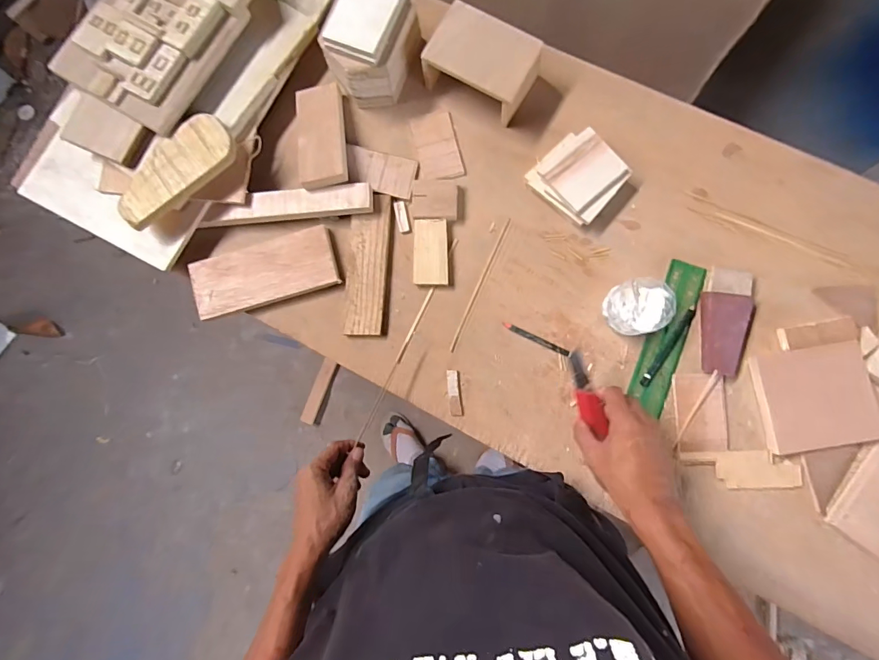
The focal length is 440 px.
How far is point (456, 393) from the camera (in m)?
0.575
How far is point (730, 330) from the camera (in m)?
0.535
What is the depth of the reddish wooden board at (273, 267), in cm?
59.9
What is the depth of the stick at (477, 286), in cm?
58.8
